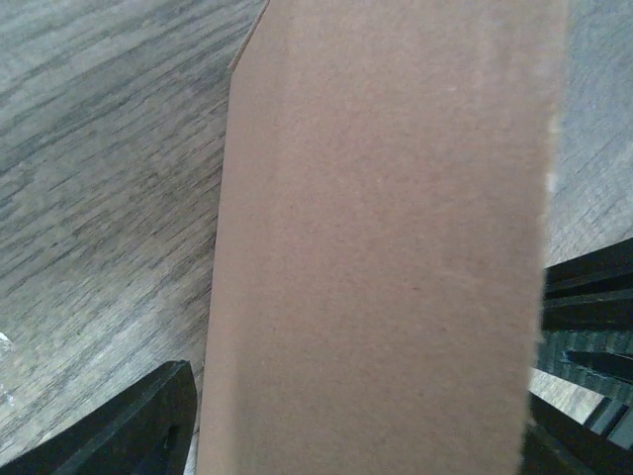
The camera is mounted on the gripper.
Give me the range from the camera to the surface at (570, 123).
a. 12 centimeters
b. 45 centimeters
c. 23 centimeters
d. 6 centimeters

c. 23 centimeters

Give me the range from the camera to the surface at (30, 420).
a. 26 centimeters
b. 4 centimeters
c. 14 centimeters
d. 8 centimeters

c. 14 centimeters

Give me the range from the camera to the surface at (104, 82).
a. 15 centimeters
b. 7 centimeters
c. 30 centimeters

a. 15 centimeters

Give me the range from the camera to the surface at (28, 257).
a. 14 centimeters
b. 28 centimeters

a. 14 centimeters

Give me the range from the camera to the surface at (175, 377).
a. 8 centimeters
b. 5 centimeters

a. 8 centimeters

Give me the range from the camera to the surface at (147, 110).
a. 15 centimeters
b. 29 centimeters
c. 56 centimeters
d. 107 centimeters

a. 15 centimeters

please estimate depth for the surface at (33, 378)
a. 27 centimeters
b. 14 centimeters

b. 14 centimeters

